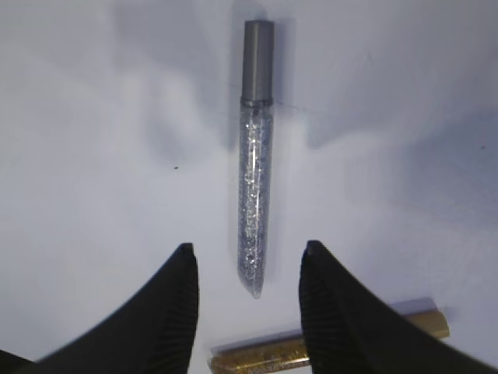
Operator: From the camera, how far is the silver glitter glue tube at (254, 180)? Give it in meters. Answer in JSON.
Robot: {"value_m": 0.17}
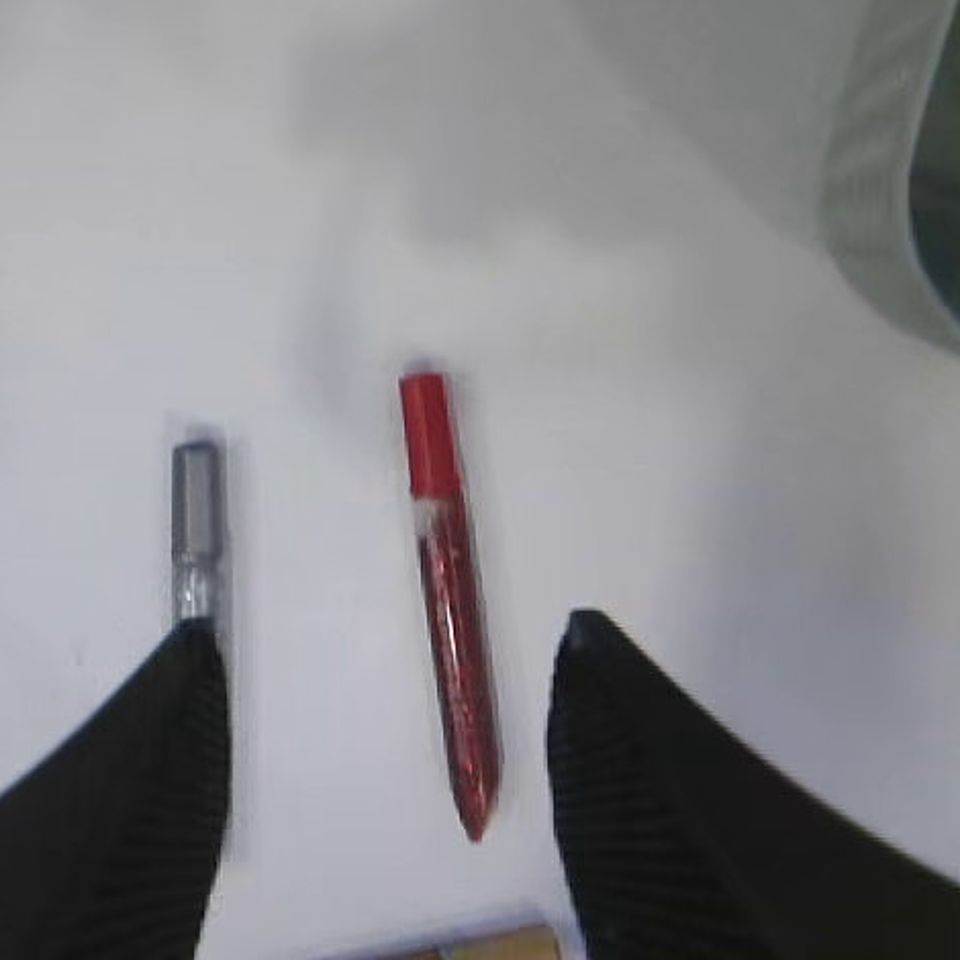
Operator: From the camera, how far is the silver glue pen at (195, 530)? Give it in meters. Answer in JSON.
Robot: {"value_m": 0.27}
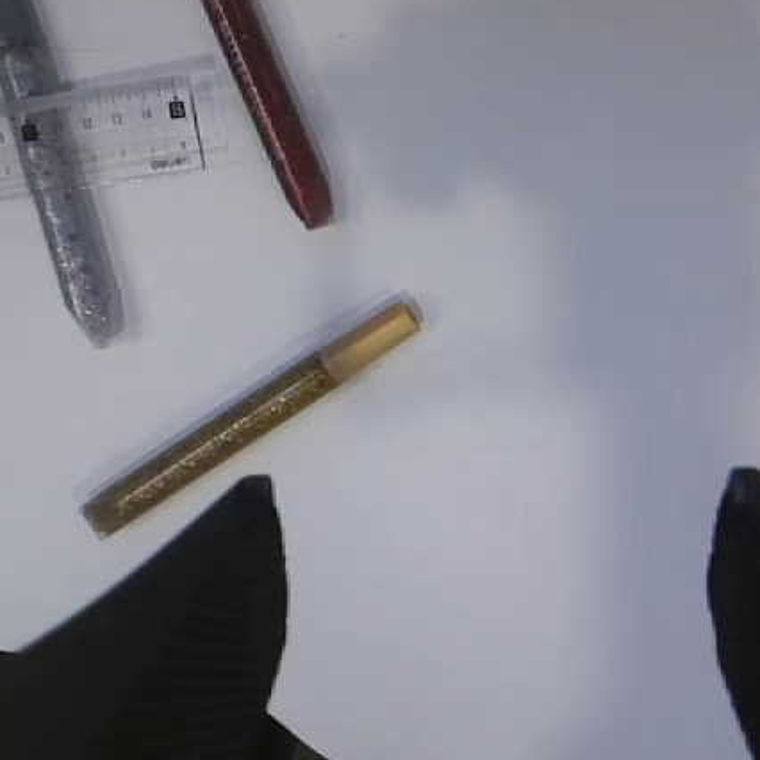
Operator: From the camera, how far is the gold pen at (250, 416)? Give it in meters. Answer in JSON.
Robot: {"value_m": 0.29}
